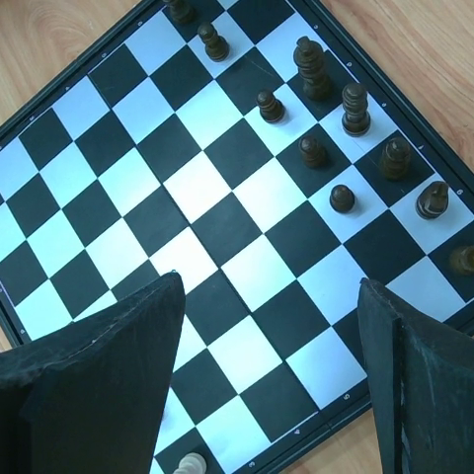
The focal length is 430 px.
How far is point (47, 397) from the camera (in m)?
0.07
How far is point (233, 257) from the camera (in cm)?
27.3
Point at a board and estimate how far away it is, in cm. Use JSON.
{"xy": [134, 182], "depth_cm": 29.3}
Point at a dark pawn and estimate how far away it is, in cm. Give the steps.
Pixel: (212, 39)
Edges: (198, 28), (225, 57)
Apparent size = √((225 − 198)² + (57 − 28)²) = 40 px
True size ≈ 2.5 cm
Depth = focal length × true size / apparent size = 430 × 2.5 / 40 = 26.9 cm
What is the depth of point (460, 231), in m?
0.25
